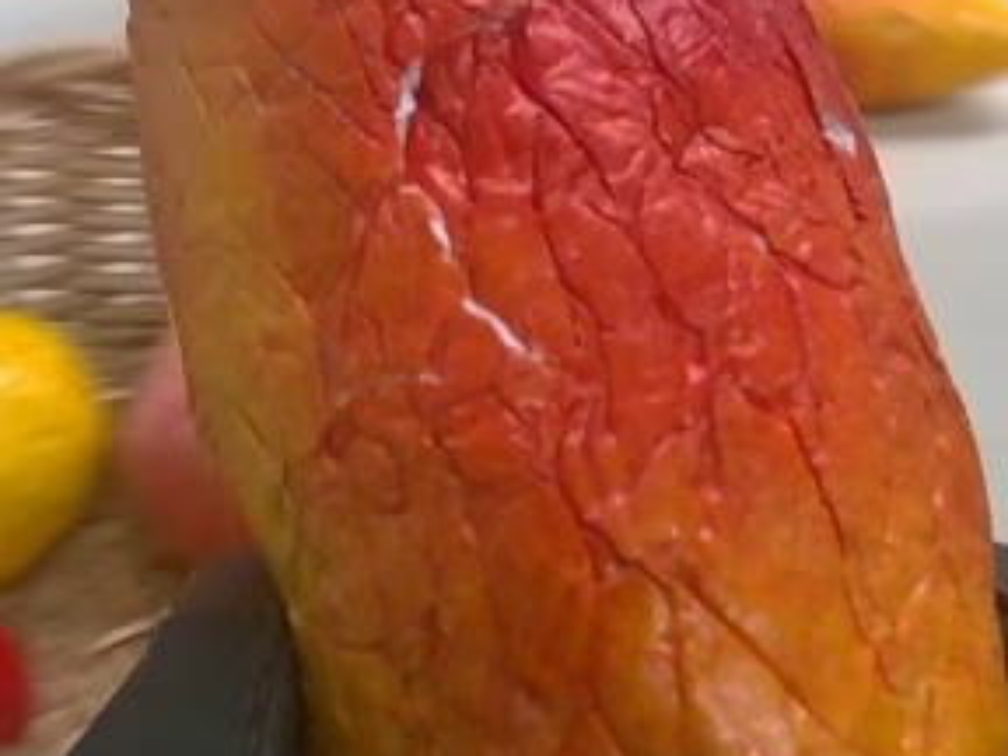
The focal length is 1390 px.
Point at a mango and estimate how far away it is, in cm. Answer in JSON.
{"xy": [582, 425], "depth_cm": 6.7}
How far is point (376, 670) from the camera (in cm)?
6.9
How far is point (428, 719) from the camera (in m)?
0.067
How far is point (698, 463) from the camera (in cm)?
6.7
